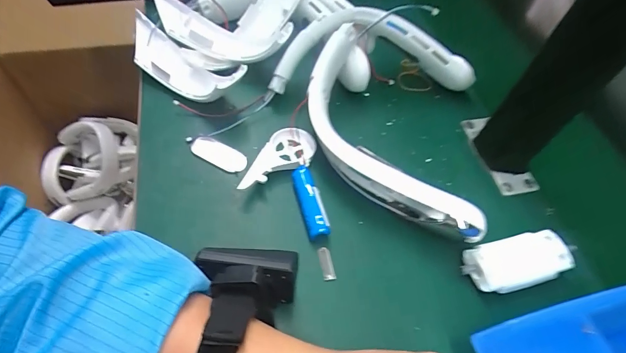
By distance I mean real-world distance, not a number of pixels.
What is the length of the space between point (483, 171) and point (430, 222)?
0.413ft

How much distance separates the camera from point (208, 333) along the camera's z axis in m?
0.182

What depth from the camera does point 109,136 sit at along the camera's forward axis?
1100mm

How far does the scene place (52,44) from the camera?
105.2 cm

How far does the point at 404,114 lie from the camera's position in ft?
1.414

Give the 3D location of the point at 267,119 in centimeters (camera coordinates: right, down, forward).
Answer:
(-5.2, -6.6, 41.0)

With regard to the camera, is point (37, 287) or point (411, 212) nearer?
point (37, 287)

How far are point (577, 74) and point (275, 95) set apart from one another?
290 mm

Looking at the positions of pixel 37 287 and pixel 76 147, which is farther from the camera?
pixel 76 147

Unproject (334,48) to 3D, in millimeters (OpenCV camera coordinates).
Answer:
(23, -135, 374)

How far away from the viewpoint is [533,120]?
0.344 meters

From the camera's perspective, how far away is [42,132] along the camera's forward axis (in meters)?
1.101

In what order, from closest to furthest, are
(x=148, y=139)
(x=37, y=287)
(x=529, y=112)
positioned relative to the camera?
(x=37, y=287)
(x=529, y=112)
(x=148, y=139)

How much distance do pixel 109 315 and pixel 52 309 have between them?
0.039 metres

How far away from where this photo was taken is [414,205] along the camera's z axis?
29.4 cm

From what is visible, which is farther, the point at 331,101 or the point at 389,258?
the point at 331,101

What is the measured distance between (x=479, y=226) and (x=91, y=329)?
0.905 feet

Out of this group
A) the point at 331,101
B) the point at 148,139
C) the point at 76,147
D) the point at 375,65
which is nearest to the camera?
the point at 148,139

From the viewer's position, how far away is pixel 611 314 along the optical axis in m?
0.278

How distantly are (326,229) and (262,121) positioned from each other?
166 millimetres

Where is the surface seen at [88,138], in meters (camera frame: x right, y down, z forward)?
(-0.756, -0.127, 1.185)

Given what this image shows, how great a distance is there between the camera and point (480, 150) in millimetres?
395

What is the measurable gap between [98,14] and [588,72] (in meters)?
1.031
